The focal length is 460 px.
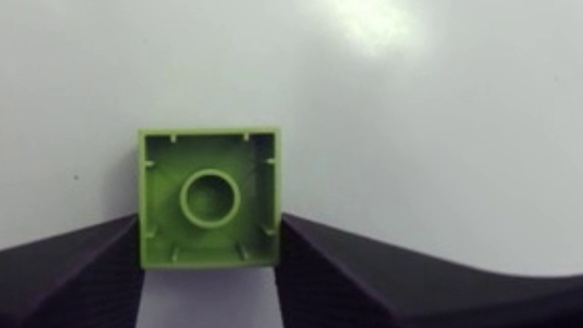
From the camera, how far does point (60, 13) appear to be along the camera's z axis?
0.111 meters

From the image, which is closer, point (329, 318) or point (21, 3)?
point (329, 318)

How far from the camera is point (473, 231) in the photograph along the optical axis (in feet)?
0.482

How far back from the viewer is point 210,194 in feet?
0.336

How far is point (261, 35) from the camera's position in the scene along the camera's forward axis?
12.6 cm

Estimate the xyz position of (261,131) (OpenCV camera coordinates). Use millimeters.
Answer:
(-6, -7, 101)

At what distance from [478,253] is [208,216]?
9.6cm

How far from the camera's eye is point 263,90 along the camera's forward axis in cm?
12.7

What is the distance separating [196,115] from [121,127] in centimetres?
2.1

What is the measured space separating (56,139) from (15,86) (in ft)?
0.063

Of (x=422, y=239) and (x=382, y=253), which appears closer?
(x=382, y=253)

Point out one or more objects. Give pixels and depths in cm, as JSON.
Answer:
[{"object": "lime brick", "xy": [210, 200], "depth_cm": 10.2}]

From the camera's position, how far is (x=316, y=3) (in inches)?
5.14

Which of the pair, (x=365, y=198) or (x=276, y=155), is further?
(x=365, y=198)

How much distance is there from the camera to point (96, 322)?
6.7cm

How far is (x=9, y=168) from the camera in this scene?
0.108 m

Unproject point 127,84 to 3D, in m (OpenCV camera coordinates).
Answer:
(-0.044, -0.021, 0.117)

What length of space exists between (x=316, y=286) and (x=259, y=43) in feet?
0.244
